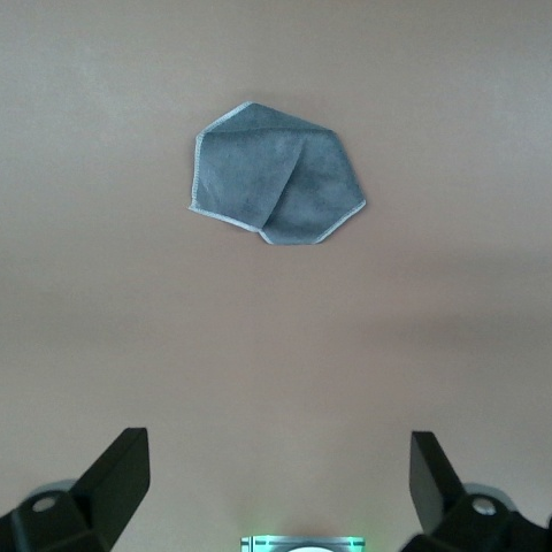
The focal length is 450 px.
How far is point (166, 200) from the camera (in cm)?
56.0
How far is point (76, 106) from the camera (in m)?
0.528
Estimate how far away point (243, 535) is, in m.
0.694
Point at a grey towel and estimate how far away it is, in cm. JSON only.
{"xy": [276, 177], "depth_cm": 54.1}
